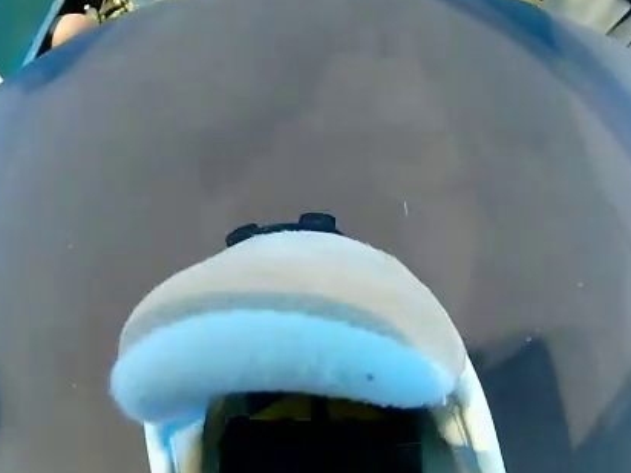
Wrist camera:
<question>What's the distance from my viewpoint to the point at x=104, y=176? I need it in inches.</question>
<answer>6.7 inches.</answer>
<question>does the point at x=209, y=9 sit closer to the lens than the point at x=545, y=110 does</question>
<answer>No.</answer>
<question>What distance separates the point at x=104, y=176 from the point at x=545, y=110? I need it in inches.</question>
<answer>11.7 inches.</answer>
<question>Which is further into the scene, the point at x=585, y=193 or the point at x=504, y=378?</question>
<answer>The point at x=585, y=193.</answer>
<question>Report the depth value at the point at x=431, y=173. I need it in inches.</question>
<answer>6.3 inches.</answer>
<question>Can you tell how far the point at x=420, y=251 is from the camera? I need it in inches.</question>
<answer>5.9 inches.</answer>
<question>what is distance between the point at x=420, y=251 and the point at x=431, y=173
I need it in inches.</question>
<answer>1.7 inches.</answer>
<question>For the log: distance between the point at x=209, y=9 and the point at x=504, y=378? I need it in inches.</question>
<answer>12.8 inches.</answer>
